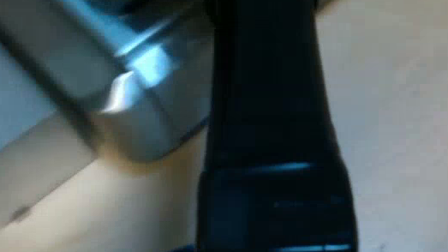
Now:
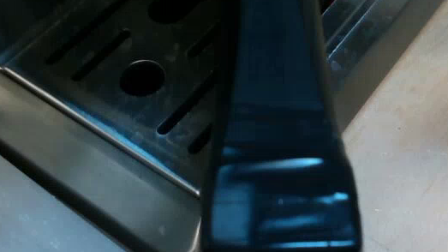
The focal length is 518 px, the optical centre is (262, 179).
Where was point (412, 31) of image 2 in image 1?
out of view
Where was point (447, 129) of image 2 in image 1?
[403, 51]
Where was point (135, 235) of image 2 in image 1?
[60, 83]
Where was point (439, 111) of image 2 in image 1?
[400, 32]
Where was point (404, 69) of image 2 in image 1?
out of view
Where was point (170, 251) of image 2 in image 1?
[89, 105]
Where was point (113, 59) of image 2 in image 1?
out of view
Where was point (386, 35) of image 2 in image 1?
out of view
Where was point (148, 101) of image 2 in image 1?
out of view
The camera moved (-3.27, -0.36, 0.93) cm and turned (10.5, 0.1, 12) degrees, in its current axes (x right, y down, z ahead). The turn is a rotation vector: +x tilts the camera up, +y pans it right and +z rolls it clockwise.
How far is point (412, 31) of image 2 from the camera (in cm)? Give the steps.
Same point in image 1: out of view, so can't triangulate
Estimated depth: about 25.7 cm
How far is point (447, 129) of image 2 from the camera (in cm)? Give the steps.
Same point in image 1: (403, 51)
Lens distortion: small
Without the rotation = (403, 51) rotated by (-10.5, -0.1, -12) degrees = (379, 122)
Shift in x = 379 - 447 = -68 px
Pixels from centre = 379 - 262 = 117 px
Depth = (focal length * move right - pixels from centre * move ahead) / shift = (518 * (-3.27) - 117 * 0.93) / (-68) = (-1693.86 - 108.81) / (-68) = -1802.67 / (-68) = 26.5 cm
